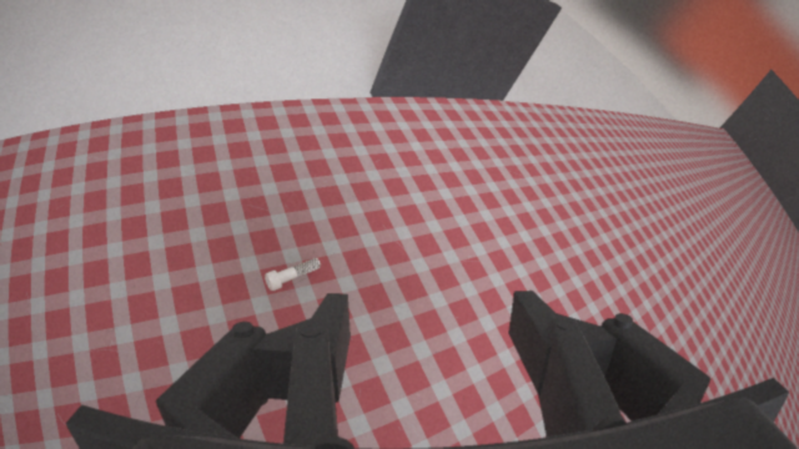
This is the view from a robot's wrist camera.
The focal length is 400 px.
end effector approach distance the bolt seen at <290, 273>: 6cm
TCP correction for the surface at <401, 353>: 1cm to the left, 5cm down
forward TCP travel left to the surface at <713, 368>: 9cm
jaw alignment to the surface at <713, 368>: 24cm to the right, 12cm down
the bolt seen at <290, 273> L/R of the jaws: left
